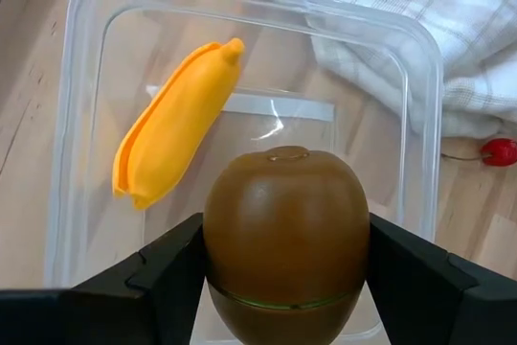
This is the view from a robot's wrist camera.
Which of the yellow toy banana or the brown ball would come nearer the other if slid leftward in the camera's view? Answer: The brown ball
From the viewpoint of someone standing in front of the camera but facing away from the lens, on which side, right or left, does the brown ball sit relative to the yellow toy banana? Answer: Right
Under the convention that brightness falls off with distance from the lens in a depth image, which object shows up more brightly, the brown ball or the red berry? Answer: The brown ball
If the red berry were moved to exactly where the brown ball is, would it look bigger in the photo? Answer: Yes
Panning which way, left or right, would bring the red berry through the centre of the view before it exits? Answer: Right
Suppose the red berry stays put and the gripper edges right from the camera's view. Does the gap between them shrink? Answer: Yes
